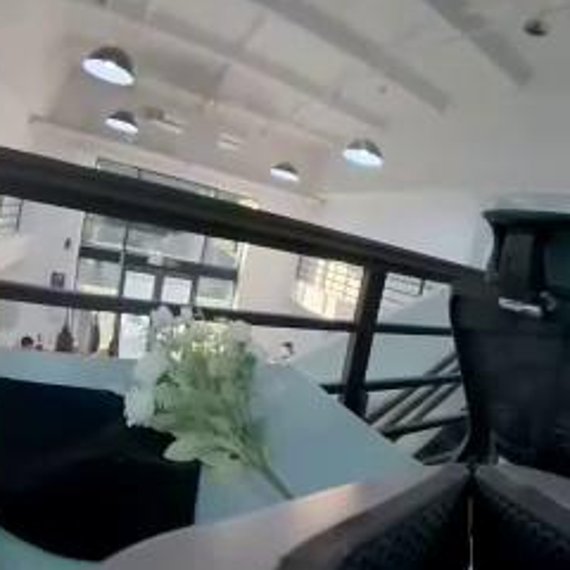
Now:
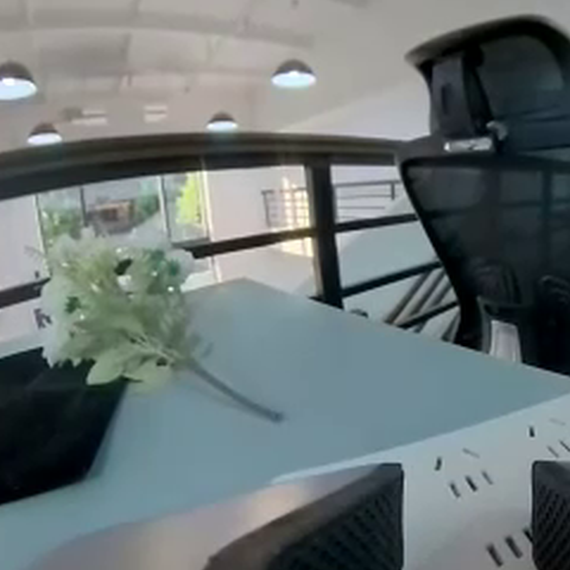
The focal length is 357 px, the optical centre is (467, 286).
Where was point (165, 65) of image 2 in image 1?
[252, 105]
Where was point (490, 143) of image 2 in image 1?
[539, 311]
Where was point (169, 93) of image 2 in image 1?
[247, 130]
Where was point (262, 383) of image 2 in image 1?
hidden
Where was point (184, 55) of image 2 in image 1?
[271, 102]
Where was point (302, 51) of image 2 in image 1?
[377, 133]
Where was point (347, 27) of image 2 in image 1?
[423, 124]
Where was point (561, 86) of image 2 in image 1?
out of view
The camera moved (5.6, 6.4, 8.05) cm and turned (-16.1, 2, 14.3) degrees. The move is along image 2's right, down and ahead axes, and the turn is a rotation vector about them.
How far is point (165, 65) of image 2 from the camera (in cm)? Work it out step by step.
Same point in image 1: (252, 105)
Lens distortion: too large to triangulate
Estimated depth ≈ 393.6 cm
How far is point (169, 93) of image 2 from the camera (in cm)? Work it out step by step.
Same point in image 1: (247, 130)
Lens distortion: too large to triangulate
Estimated depth ≈ 431.0 cm
